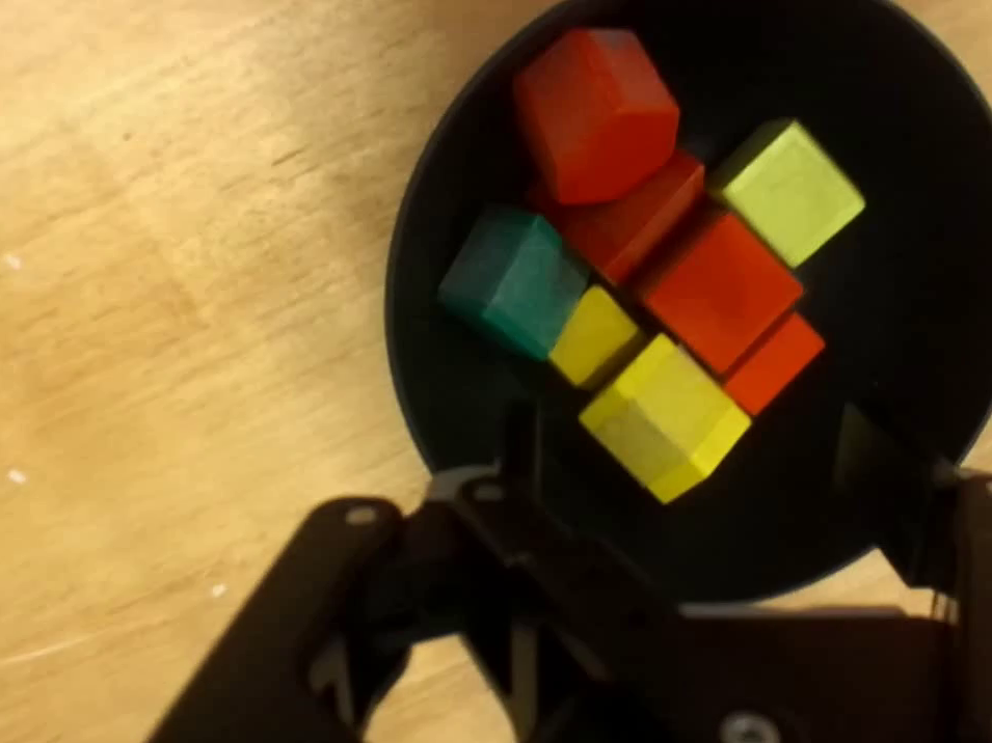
will need to grip the red block at x=727, y=291, how wide is it 3.8 centimeters
Need depth of the red block at x=727, y=291 from the camera. 22.5 centimeters
the green block at x=516, y=280, width 3.8 centimeters
Not the pixel distance, the real one: how far is the red block at x=727, y=291 from the pale yellow block at x=793, y=194? 3.2 centimeters
